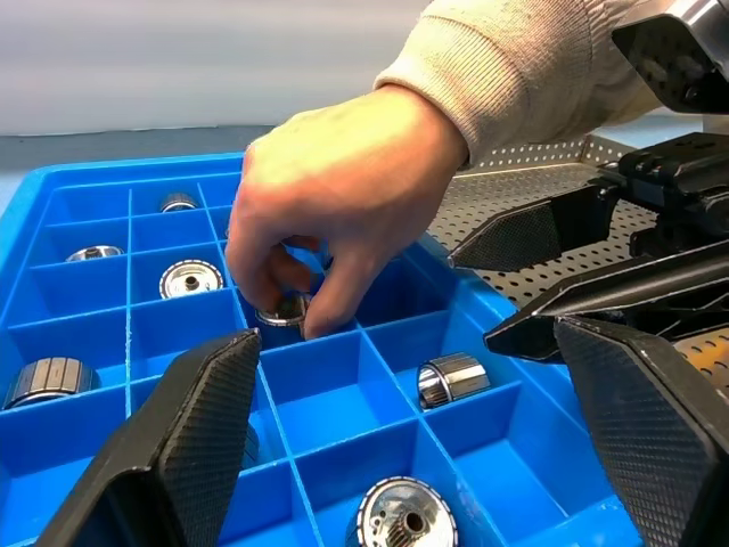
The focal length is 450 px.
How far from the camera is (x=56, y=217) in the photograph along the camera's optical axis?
288 millimetres

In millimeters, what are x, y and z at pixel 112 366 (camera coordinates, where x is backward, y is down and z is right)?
(-225, 44, -128)

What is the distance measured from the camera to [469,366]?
201mm

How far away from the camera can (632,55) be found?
0.148m

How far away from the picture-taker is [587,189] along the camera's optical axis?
0.619 ft

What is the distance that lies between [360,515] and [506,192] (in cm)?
46.1

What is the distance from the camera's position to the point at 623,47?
0.150 metres

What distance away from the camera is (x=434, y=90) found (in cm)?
18.1

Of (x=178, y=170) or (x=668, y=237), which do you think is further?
(x=178, y=170)

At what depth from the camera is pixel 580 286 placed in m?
0.125

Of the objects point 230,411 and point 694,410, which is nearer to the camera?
point 694,410

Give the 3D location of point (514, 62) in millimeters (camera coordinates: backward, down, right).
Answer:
(-177, -87, 59)

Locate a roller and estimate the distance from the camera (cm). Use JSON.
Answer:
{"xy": [283, 311], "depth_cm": 23.4}

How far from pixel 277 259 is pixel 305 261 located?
41 millimetres

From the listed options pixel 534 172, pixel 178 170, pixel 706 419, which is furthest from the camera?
pixel 534 172

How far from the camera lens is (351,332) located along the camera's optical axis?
21.7 centimetres

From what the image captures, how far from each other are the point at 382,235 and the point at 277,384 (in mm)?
87
